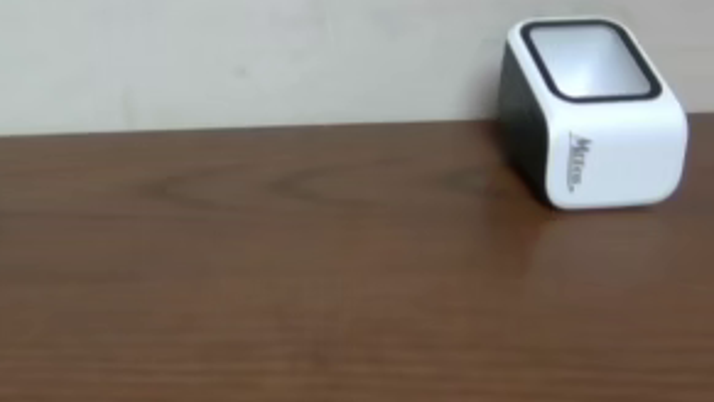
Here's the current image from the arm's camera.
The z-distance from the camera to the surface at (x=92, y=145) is 59.0 centimetres.
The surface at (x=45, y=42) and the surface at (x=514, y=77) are 33.9 centimetres apart.
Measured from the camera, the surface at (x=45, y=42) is 58.0 centimetres away.
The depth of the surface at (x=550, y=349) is 40.1 centimetres.
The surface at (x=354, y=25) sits 61.0 centimetres from the camera.
